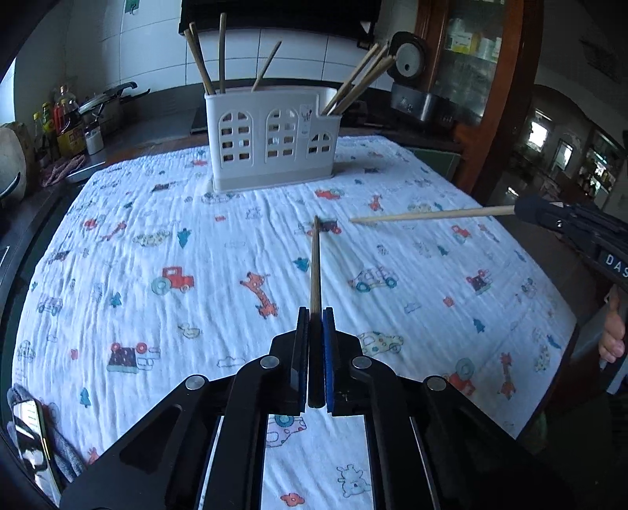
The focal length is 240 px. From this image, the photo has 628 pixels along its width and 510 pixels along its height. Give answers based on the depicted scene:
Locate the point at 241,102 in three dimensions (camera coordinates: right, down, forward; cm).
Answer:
(-9.2, -18.5, 24.5)

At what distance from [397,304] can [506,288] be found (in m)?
0.179

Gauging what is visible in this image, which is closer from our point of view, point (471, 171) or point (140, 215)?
point (140, 215)

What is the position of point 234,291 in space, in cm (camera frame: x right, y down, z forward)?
(-7.4, 3.4, 20.8)

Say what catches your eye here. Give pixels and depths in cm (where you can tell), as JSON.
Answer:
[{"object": "utensil holder", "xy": [271, 141], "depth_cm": 30.0}, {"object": "cloth-covered counter", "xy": [165, 220], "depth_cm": 26.8}, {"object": "dark chopstick", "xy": [315, 267]}]

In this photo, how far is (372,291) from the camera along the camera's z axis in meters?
0.225

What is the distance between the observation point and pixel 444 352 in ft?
0.597

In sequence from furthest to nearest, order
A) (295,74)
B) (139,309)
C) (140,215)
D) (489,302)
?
1. (295,74)
2. (140,215)
3. (489,302)
4. (139,309)

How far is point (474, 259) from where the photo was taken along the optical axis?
0.281 meters

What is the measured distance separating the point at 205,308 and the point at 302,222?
0.152 m

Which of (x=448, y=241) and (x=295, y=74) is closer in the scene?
(x=448, y=241)

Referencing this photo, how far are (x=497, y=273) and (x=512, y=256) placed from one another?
0.080 metres

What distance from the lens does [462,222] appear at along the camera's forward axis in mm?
345

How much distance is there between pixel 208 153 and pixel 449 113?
40.95 inches

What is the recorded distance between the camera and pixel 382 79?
106.6 centimetres

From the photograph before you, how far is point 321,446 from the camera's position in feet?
0.408

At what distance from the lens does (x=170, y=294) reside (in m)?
0.193

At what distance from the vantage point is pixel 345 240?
0.274 meters
